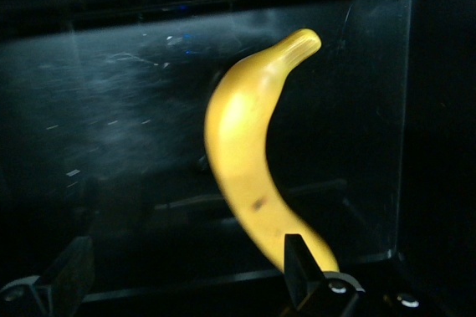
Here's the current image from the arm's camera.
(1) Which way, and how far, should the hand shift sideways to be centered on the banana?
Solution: Right: 3.0 centimetres.
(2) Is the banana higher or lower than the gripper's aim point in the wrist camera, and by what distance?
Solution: Up: 7.2 centimetres.
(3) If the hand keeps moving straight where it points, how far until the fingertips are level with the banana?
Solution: 3.6 centimetres.
